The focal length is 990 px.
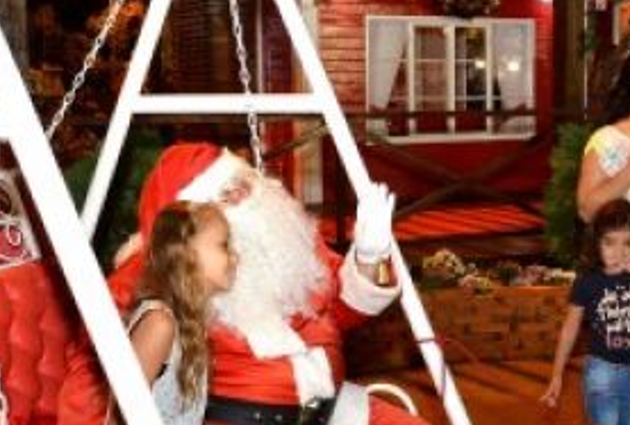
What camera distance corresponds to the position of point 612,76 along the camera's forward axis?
4438 millimetres

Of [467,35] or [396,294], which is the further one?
[467,35]

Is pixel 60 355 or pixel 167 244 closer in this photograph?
pixel 167 244

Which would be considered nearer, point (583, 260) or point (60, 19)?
point (583, 260)

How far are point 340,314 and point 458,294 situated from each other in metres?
3.72

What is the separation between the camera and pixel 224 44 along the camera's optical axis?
12.1 m

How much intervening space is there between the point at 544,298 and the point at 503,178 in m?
6.52

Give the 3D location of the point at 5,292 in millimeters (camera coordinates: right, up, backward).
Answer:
(-1177, -302, -3738)

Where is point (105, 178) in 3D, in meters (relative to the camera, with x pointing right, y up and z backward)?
(-0.76, 0.12, -3.55)

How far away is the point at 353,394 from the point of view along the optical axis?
3.53 meters

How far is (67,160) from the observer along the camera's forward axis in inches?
318

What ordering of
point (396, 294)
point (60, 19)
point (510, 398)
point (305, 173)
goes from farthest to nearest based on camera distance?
point (60, 19) > point (305, 173) > point (510, 398) > point (396, 294)

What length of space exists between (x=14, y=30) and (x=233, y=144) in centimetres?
466

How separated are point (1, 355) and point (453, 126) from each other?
400 inches

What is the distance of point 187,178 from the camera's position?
3455mm

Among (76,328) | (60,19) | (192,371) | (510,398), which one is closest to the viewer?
(192,371)

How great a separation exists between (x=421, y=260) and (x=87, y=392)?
511cm

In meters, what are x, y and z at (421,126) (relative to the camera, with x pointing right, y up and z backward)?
(1.40, 1.13, -12.91)

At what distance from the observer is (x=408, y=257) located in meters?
8.36

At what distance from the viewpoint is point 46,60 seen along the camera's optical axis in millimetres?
15049

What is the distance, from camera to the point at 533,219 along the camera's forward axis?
11137 mm

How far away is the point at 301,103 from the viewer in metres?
3.54

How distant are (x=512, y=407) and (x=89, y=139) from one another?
4879 mm
